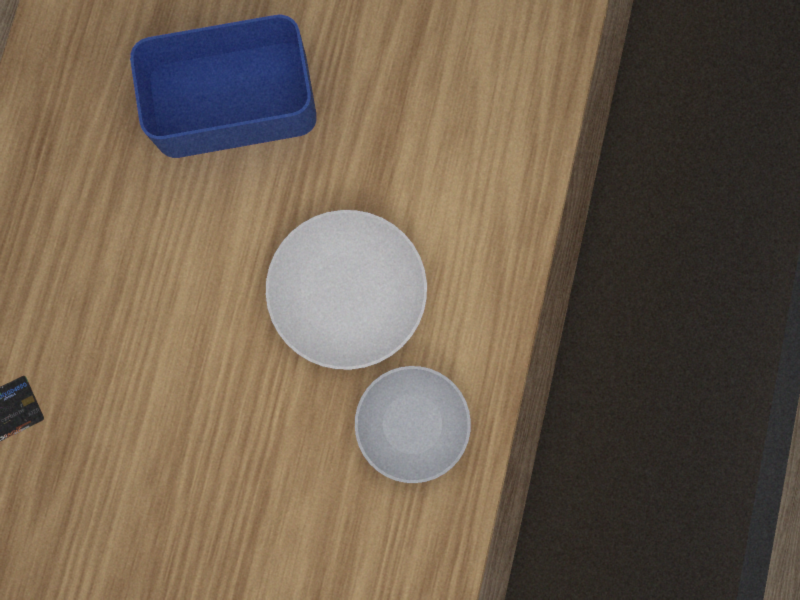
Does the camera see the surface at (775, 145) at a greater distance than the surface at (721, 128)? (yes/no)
no
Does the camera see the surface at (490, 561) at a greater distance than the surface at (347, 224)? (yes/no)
yes
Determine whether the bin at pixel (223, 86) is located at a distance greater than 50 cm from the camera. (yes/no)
yes
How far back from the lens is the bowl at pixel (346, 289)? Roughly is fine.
97 cm
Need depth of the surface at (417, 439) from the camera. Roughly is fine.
95 cm
